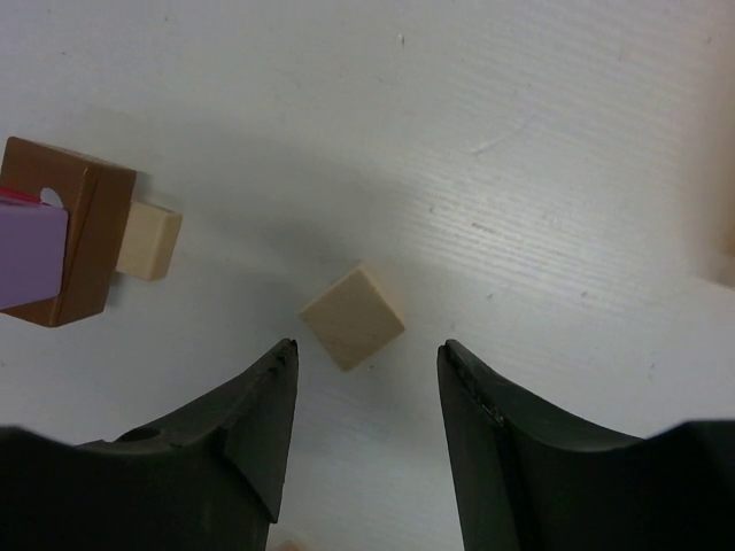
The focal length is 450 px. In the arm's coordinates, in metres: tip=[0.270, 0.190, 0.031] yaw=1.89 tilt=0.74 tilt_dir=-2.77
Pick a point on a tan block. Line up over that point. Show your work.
Tan block: pixel (353, 320)
Spot straight below the gripper: (370, 336)
Gap right in the image ≈ -0.006 m
Gap up in the image ≈ 0.006 m
Image right, in the arm's axes = (cos(yaw), sin(yaw)) = (cos(1.89), sin(1.89)) = (-0.314, 0.949)
Image up, in the arm's axes = (-sin(yaw), cos(yaw)) = (-0.949, -0.314)
Move = gap right × image right + gap up × image up = -0.006 × (-0.314, 0.949) + 0.006 × (-0.949, -0.314) = (-0.004, -0.008) m
New position = tip + move = (0.270, 0.190) + (-0.004, -0.008) = (0.266, 0.182) m
Length of the move = √((-0.004)² + (-0.008)²) = 0.009 m
Already lined up (within 0.02 m)? 0.009 < 0.02, so yes
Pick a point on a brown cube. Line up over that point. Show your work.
Brown cube: pixel (93, 188)
Spot straight below the gripper: (370, 336)
Gap right in the image ≈ -0.093 m
Gap up in the image ≈ 0.055 m
Image right, in the arm's axes = (cos(yaw), sin(yaw)) = (cos(1.89), sin(1.89)) = (-0.314, 0.949)
Image up, in the arm's axes = (-sin(yaw), cos(yaw)) = (-0.949, -0.314)
Move = gap right × image right + gap up × image up = -0.093 × (-0.314, 0.949) + 0.055 × (-0.949, -0.314) = (-0.023, -0.106) m
New position = tip + move = (0.270, 0.190) + (-0.023, -0.106) = (0.247, 0.084) m
Length of the move = √((-0.023)² + (-0.106)²) = 0.108 m
Already lined up (within 0.02 m)? 0.108 ≥ 0.02, so no
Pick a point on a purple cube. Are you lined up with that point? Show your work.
Purple cube: pixel (31, 229)
Spot straight below the gripper: (370, 336)
Gap right in the image ≈ -0.100 m
Gap up in the image ≈ 0.041 m
Image right, in the arm's axes = (cos(yaw), sin(yaw)) = (cos(1.89), sin(1.89)) = (-0.314, 0.949)
Image up, in the arm's axes = (-sin(yaw), cos(yaw)) = (-0.949, -0.314)
Move = gap right × image right + gap up × image up = -0.100 × (-0.314, 0.949) + 0.041 × (-0.949, -0.314) = (-0.008, -0.108) m
New position = tip + move = (0.270, 0.190) + (-0.008, -0.108) = (0.262, 0.082) m
Length of the move = √((-0.008)² + (-0.108)²) = 0.108 m
Lined up (within 0.02 m)? 0.108 ≥ 0.02, so no
